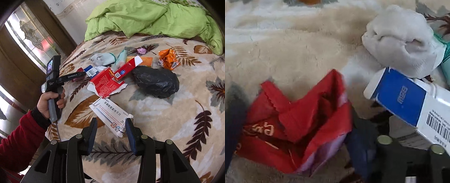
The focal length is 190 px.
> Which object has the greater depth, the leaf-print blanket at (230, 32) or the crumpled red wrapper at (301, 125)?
The leaf-print blanket.
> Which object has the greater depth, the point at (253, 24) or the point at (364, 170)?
The point at (253, 24).
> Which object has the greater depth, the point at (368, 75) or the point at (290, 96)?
The point at (368, 75).
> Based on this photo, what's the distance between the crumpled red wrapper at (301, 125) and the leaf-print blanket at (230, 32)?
102 mm.
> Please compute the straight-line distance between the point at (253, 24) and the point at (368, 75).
107 mm.
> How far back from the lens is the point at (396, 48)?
130 mm.
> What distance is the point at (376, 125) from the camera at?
142 mm.
